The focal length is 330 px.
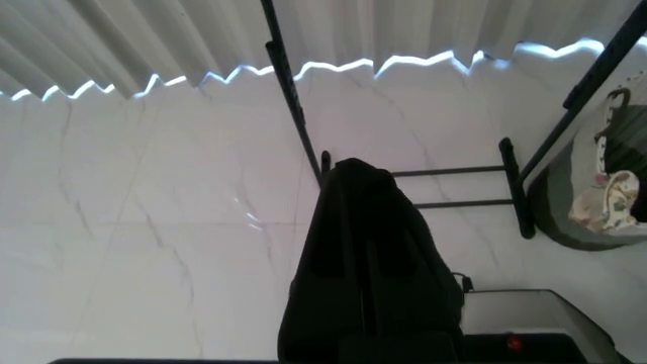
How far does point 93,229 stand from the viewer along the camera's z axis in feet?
4.64

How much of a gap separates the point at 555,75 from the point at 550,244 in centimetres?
78.5

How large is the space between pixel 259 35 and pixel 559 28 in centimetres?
127.2

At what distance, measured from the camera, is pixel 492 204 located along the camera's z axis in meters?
1.21

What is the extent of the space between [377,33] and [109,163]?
1.38m

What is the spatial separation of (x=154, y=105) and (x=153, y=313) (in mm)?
1041

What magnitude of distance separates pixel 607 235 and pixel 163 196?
1.57 metres

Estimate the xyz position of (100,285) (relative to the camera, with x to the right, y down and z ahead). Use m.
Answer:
(-0.875, 0.407, 1.285)

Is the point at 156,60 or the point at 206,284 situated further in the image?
the point at 156,60

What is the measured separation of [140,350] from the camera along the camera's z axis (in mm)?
1151

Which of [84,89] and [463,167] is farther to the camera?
[84,89]

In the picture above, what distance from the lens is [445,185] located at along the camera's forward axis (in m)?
1.27

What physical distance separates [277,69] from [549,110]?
48.48 inches

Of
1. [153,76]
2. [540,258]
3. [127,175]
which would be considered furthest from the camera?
[153,76]

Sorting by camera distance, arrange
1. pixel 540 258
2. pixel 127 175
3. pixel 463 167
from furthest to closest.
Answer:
1. pixel 127 175
2. pixel 463 167
3. pixel 540 258

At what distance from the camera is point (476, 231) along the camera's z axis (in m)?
1.17

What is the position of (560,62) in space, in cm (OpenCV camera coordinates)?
(105.6, -53.5, 144.8)

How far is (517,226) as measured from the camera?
3.797 ft

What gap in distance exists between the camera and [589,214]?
0.74m

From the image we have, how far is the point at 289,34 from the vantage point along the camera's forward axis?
1444 mm

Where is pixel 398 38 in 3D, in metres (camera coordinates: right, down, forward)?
(0.339, -0.639, 1.456)

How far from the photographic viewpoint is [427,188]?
4.193ft

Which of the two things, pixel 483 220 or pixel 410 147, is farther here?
pixel 410 147
